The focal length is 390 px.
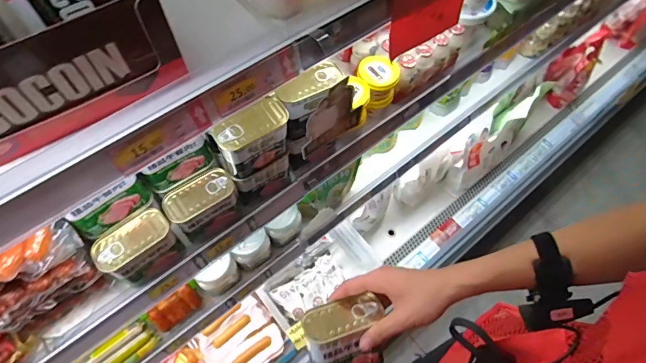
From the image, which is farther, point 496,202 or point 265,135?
point 496,202

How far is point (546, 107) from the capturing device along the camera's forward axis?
1574mm

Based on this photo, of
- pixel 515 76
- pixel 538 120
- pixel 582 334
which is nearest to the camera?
pixel 582 334

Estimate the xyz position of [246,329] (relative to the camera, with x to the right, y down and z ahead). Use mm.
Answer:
(-205, 398, 1054)

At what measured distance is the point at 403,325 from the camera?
17.38 inches

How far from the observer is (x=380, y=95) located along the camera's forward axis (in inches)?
27.37

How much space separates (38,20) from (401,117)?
1.955 ft

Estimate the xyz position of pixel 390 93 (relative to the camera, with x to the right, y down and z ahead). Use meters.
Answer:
(0.123, -0.161, 0.718)

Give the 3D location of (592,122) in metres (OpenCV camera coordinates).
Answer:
(1.056, -0.232, 1.534)

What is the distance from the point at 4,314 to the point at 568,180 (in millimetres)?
2062

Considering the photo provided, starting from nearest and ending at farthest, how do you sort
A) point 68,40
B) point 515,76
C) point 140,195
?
point 68,40 → point 140,195 → point 515,76

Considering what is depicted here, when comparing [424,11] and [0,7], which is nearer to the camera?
[0,7]

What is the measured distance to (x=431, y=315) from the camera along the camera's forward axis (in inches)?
17.23

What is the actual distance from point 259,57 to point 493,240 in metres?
1.608

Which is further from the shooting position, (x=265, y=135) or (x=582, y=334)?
(x=265, y=135)

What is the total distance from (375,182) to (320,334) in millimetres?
595

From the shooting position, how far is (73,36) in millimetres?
450

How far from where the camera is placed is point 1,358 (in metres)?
0.498

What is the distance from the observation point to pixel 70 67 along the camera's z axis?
11.93 inches

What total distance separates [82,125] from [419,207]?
114.8cm

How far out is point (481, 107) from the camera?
1.172 meters

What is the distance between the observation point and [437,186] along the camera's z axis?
138.2 cm

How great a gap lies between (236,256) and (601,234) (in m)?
0.626
